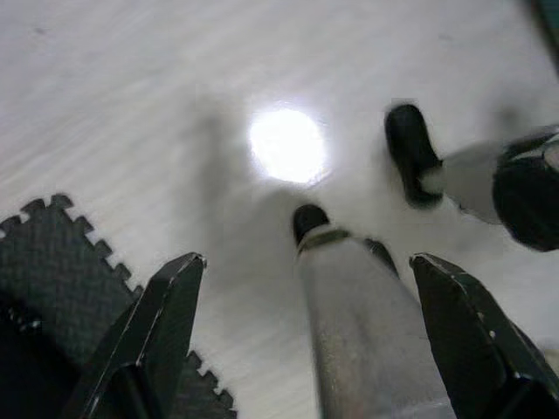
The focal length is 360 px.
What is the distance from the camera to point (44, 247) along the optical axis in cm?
62.5

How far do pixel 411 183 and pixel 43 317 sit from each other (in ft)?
2.29

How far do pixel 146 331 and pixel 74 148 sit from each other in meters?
0.64

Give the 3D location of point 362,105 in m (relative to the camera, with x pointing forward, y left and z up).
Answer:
(0.598, -0.135, 0.174)

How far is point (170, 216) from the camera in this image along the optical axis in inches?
24.61

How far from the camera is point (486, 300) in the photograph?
80 mm

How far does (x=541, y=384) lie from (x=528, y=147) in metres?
0.33

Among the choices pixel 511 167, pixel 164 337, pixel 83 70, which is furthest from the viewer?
pixel 83 70

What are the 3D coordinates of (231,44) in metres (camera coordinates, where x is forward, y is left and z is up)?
(0.568, 0.081, 0.262)

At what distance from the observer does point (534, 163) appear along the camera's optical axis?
29.4 centimetres

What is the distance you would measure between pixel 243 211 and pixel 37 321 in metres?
0.42

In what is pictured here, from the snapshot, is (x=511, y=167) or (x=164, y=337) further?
(x=511, y=167)

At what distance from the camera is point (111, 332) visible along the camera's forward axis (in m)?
0.07

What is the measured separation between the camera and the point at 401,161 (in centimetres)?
59.4

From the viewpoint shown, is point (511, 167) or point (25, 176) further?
point (25, 176)

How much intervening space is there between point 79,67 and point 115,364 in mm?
651

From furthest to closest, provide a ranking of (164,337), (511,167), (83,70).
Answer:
1. (83,70)
2. (511,167)
3. (164,337)

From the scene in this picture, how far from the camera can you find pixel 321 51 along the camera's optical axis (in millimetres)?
575

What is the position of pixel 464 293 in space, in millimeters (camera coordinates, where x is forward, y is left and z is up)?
(82, -42, -20)

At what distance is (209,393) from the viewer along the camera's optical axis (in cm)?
68.4

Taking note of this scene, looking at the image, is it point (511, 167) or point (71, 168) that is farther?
point (71, 168)

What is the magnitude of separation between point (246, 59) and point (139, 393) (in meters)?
0.58

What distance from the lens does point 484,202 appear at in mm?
384
